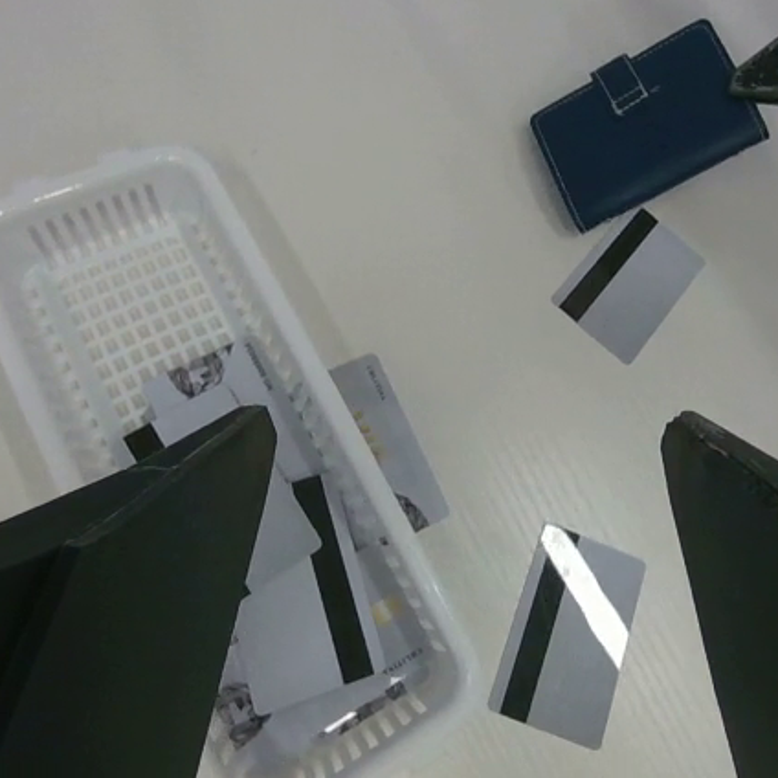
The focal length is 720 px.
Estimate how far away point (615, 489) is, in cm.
35.1
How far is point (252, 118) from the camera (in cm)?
37.4
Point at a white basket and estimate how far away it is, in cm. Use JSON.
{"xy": [85, 200], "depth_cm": 30.9}
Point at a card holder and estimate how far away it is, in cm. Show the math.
Position in the image: (652, 118)
Endpoints: (550, 172), (731, 78)
Size in pixels = √((731 − 550)² + (172 − 78)²) = 204 px
Real size ≈ 10.0 cm
Distance = focal length × real size / size in pixels = 720 × 10.0 / 204 = 35.3 cm
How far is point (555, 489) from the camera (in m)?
0.34
